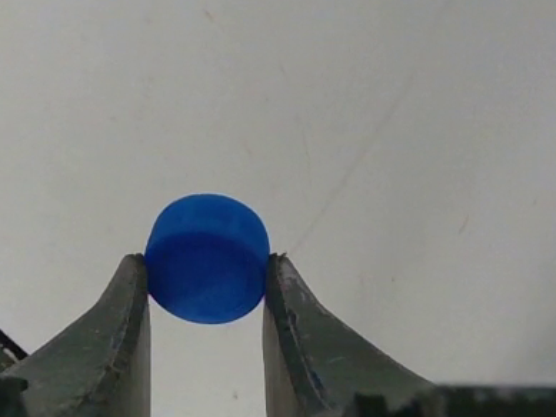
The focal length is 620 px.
Operator: Does the tabletop at (459, 62) lie beyond 8 in of the camera?
a. Yes b. No
Robot: a
Operator: How far away from the viewer does the cap at (209, 259) sit?
a. 3.6 in b. 5.2 in
Robot: b
Operator: How much distance separates the camera from pixel (9, 39)?
a. 8.0 in b. 14.7 in
Robot: b
Operator: what's the real distance the tabletop at (459, 62) to the cap at (209, 259)
a. 16.9 in b. 10.0 in
Robot: b
